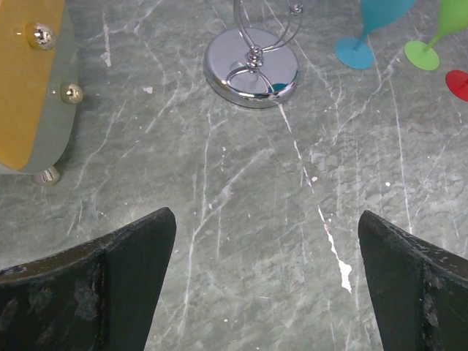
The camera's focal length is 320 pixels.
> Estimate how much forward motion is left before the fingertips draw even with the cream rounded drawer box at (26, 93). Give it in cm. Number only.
14.0
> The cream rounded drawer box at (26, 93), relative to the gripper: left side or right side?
left
